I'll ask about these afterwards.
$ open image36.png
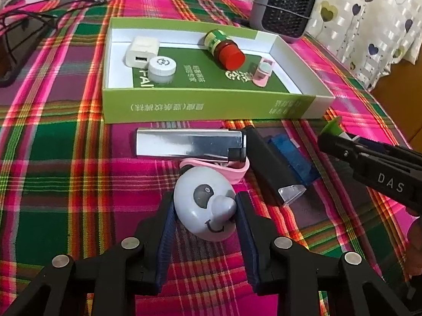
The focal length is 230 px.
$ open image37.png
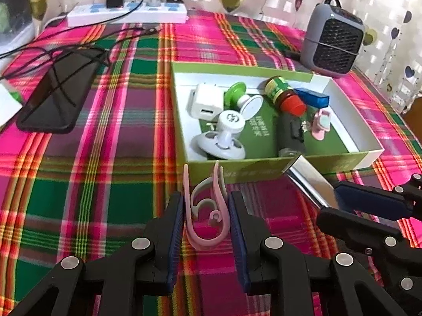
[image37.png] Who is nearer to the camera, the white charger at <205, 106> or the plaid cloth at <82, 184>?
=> the plaid cloth
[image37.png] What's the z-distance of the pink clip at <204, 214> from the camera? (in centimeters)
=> approximately 12.3 cm
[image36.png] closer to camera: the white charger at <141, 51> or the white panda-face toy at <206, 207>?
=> the white panda-face toy
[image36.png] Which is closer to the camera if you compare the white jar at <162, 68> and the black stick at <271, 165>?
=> the black stick
